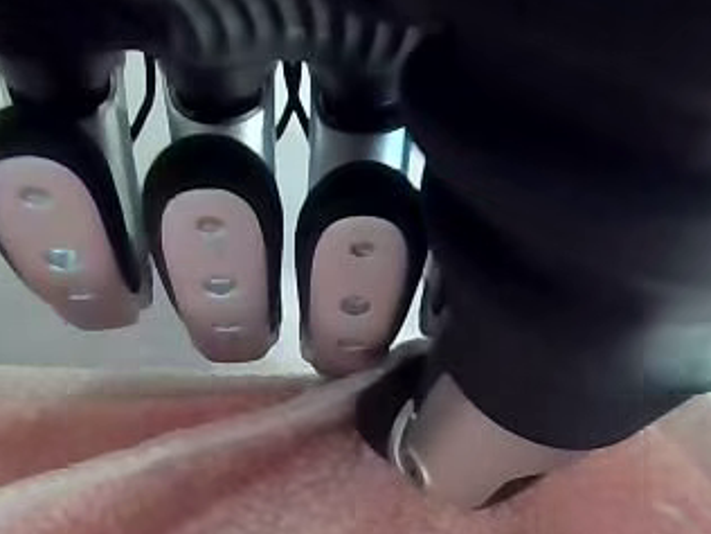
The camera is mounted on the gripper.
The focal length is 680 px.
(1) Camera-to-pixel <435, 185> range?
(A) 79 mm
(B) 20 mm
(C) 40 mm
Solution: (A)
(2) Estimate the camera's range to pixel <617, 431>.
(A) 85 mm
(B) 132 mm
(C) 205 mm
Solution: (A)
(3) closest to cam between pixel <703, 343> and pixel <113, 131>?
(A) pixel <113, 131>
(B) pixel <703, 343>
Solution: (B)
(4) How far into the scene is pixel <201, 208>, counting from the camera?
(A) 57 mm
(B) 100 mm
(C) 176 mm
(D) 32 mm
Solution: (B)
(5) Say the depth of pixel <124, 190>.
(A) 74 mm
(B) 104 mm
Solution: (B)
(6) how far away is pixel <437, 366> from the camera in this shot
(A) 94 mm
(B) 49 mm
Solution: (A)
